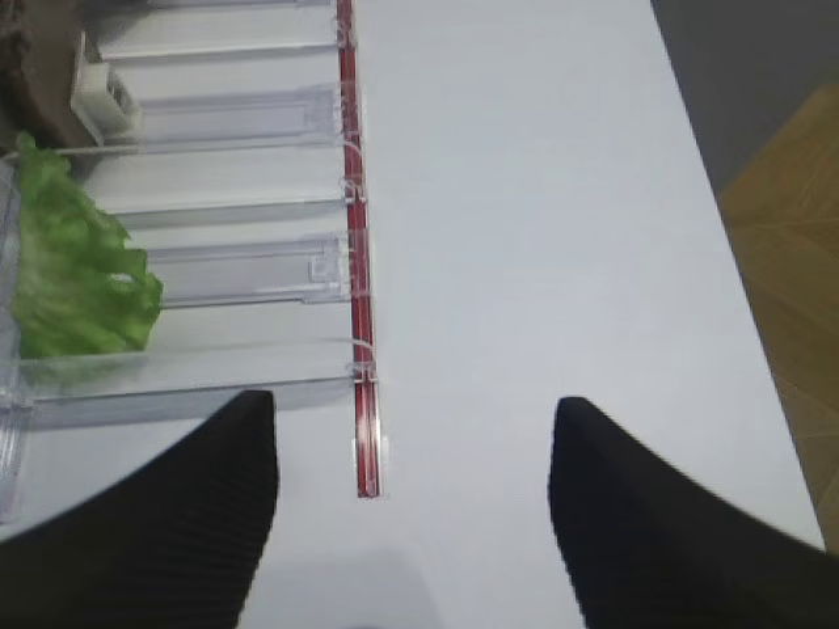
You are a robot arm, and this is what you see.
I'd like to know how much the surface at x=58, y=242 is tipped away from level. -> 51°
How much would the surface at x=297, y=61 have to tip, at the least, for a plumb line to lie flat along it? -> 90°
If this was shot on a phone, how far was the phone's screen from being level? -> 23°
